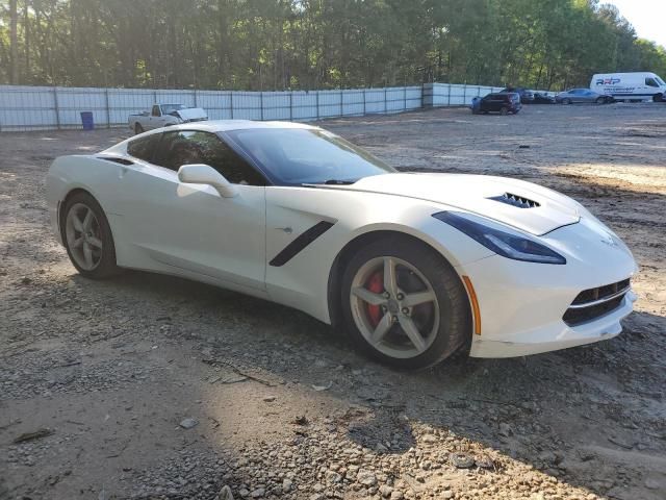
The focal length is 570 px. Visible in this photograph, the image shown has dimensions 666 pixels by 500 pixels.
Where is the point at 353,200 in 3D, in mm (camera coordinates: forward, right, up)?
(3217, 116, 281)

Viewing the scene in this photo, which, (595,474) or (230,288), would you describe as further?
(230,288)

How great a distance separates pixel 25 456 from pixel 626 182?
1017cm

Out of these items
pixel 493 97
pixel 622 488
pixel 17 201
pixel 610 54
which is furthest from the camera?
pixel 610 54

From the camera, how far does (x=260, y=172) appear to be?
11.9 ft

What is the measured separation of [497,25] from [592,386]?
2678 inches

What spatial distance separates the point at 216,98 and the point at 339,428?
3360 centimetres

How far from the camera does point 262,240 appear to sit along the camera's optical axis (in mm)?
3484

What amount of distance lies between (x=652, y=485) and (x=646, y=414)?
605 mm

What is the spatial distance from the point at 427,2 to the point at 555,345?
59.2 metres

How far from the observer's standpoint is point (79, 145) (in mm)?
19766

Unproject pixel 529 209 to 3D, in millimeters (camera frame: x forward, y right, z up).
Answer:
(3174, 1102, 225)

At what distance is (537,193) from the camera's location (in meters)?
3.64

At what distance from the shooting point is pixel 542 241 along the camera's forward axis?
113 inches

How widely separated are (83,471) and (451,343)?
1765 mm

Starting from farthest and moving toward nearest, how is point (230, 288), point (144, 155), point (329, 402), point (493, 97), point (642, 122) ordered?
1. point (493, 97)
2. point (642, 122)
3. point (144, 155)
4. point (230, 288)
5. point (329, 402)

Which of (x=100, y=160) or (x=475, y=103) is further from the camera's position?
(x=475, y=103)

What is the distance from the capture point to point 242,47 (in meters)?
51.0

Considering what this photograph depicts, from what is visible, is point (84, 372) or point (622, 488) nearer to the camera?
point (622, 488)

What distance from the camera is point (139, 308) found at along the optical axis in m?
4.15

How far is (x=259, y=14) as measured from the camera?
47438 millimetres

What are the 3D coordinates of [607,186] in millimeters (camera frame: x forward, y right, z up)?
(9516, 4618, 1060)

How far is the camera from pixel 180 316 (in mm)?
3990
